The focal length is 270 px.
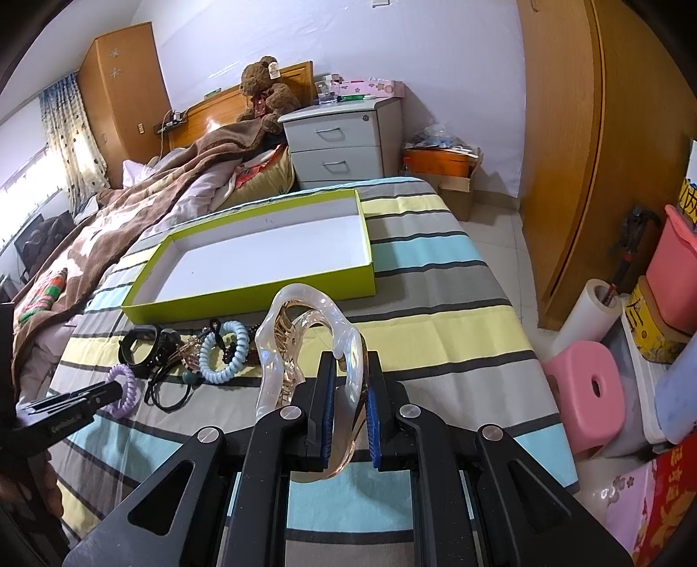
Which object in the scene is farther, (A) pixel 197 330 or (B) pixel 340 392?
(A) pixel 197 330

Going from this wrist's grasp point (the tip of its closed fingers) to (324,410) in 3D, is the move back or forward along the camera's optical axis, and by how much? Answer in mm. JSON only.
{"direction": "back", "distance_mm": 51}

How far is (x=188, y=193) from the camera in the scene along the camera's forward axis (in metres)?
0.706

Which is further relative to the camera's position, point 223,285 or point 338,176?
point 338,176

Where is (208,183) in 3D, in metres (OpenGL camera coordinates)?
(-0.473, 0.374, -0.773)

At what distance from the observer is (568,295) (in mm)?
566

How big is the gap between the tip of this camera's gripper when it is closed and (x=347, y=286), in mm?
96

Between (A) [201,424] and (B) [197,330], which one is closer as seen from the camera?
(A) [201,424]

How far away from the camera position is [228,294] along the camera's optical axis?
211 mm

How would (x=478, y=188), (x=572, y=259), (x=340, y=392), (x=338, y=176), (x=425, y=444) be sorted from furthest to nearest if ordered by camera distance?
(x=478, y=188) > (x=338, y=176) > (x=572, y=259) > (x=340, y=392) > (x=425, y=444)

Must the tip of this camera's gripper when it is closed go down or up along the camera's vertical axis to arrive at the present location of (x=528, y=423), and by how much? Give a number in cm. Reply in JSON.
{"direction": "down", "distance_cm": 4.4}

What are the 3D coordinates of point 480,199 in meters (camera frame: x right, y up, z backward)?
(0.719, 0.501, -1.256)

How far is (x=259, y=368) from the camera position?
187 mm

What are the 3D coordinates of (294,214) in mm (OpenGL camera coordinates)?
(-66, 99, -324)

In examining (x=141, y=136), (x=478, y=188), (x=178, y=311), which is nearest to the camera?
(x=178, y=311)

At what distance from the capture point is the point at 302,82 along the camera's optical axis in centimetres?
106.2

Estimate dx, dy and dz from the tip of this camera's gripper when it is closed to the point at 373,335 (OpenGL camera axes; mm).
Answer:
(19, 6, -66)

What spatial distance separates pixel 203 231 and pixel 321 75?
1309mm

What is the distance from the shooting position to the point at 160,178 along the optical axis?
1.056m

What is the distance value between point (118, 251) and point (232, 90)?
1360 millimetres

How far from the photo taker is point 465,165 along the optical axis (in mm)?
989

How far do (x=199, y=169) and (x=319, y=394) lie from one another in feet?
3.212

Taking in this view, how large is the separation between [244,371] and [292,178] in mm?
1054

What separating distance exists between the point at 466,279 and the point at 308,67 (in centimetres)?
141.8

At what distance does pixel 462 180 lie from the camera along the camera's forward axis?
1.007 meters

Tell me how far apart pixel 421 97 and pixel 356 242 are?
3.971 ft

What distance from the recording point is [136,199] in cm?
102.4
